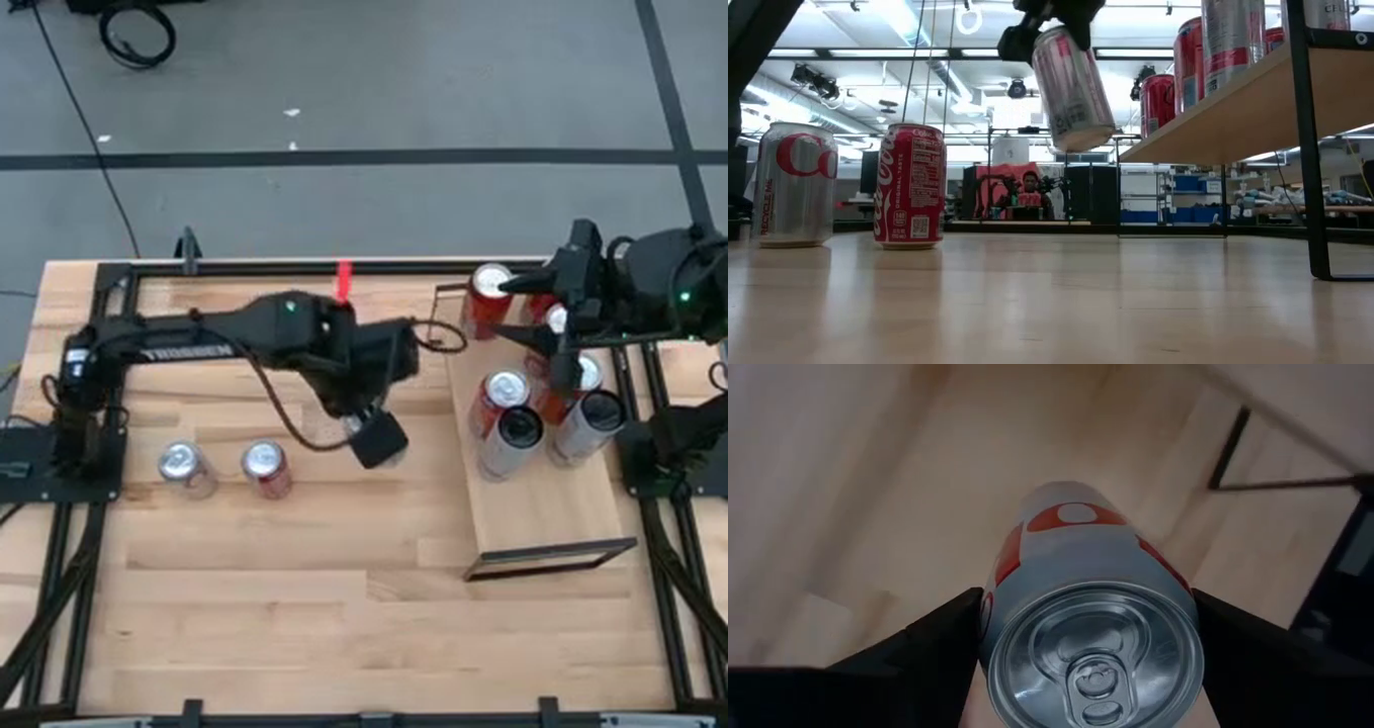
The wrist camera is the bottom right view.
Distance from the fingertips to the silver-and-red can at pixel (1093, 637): 2.5 centimetres.
